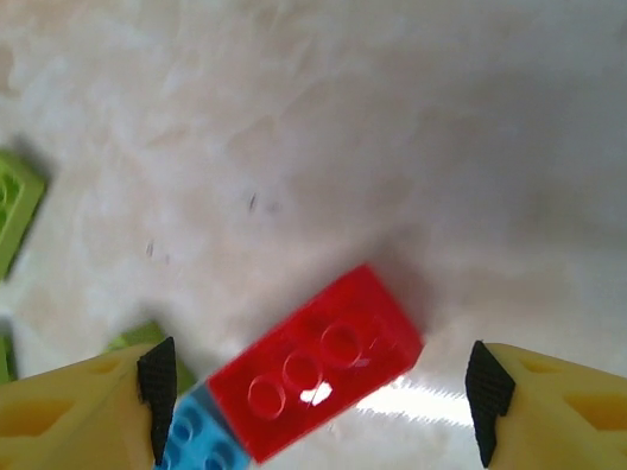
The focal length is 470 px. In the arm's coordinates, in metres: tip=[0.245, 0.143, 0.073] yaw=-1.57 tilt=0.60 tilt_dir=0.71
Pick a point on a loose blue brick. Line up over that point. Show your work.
Loose blue brick: at (201, 437)
Spot straight below the gripper: (379, 314)
Error right in the picture ≈ -0.064 m
Error up in the picture ≈ -0.050 m
Picture right, in the arm's axes = (cos(yaw), sin(yaw)) = (cos(-1.57), sin(-1.57)) = (0.001, -1.000)
Picture up, in the arm's axes = (-sin(yaw), cos(yaw)) = (1.000, 0.001)
Move = error right · picture right + error up · picture up = -0.064 · (0.001, -1.000) + (-0.050) · (1.000, 0.001) = (-0.050, 0.064) m
Goal = tip + move = (0.245, 0.143) + (-0.050, 0.064) = (0.195, 0.207) m
Length of the move = √((-0.050)² + 0.064²) = 0.081 m
Lined up already (within 0.02 m)? 0.081 ≥ 0.02, so no
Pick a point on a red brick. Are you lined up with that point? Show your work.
Red brick: at (317, 357)
Spot straight below the gripper: (379, 314)
Error right in the picture ≈ -0.020 m
Error up in the picture ≈ -0.016 m
Picture right, in the arm's axes = (cos(yaw), sin(yaw)) = (cos(-1.57), sin(-1.57)) = (0.001, -1.000)
Picture up, in the arm's axes = (-sin(yaw), cos(yaw)) = (1.000, 0.001)
Move = error right · picture right + error up · picture up = -0.020 · (0.001, -1.000) + (-0.016) · (1.000, 0.001) = (-0.016, 0.020) m
Goal = tip + move = (0.245, 0.143) + (-0.016, 0.020) = (0.229, 0.163) m
Length of the move = √((-0.016)² + 0.020²) = 0.026 m
Lined up (within 0.02 m)? 0.026 ≥ 0.02, so no
